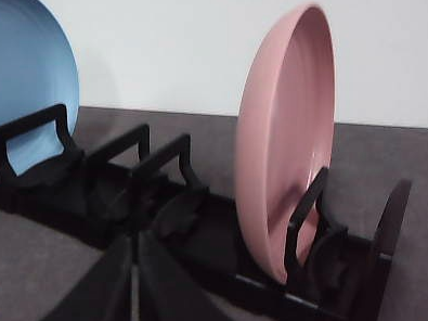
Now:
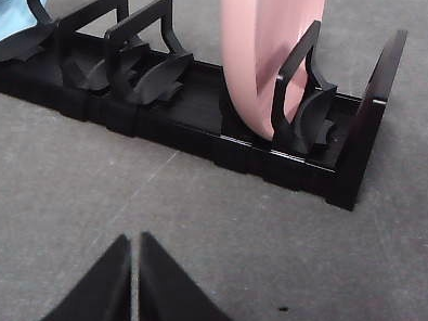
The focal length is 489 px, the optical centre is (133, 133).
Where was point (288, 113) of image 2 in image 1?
[301, 254]
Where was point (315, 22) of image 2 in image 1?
[323, 168]
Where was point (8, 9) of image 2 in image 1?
[38, 136]
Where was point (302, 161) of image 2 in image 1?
[316, 306]
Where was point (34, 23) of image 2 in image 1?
[61, 150]
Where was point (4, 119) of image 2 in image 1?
[28, 246]
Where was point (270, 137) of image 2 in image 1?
[283, 281]
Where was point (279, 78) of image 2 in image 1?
[290, 225]
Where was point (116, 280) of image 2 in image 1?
on the gripper
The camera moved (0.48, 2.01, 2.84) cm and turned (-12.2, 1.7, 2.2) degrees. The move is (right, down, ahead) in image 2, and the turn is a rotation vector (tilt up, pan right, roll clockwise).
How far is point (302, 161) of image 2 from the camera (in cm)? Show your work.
Match in image 1: (316, 306)
Lens distortion: small
Without the rotation = (316, 306) rotated by (12.2, -1.7, -2.2) degrees = (295, 188)
Disparity in y = 188 - 161 = 27 px
Pixels from centre = 188 - 133 = 55 px
Depth = (focal length * move down - pixels from centre * move ahead) / disparity = (489 * 2.01 - 55 * 2.84) / 27 = (982.89 - 156.2) / 27 = 826.69 / 27 = 30.6 cm
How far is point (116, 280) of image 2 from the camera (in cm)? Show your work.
Match in image 1: it moves with the camera, so can't triangulate
Estimated depth ≈ 9.8 cm
